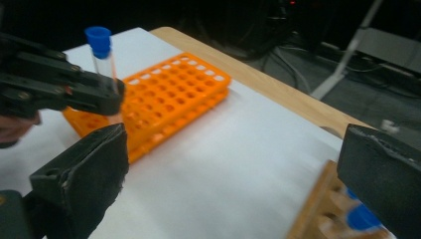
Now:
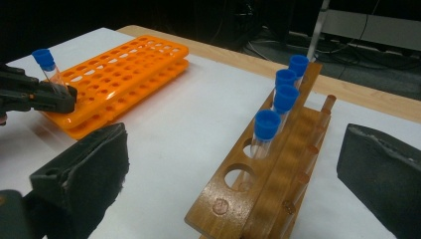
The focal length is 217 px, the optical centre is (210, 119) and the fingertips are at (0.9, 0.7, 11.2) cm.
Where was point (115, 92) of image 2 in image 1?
[158, 123]
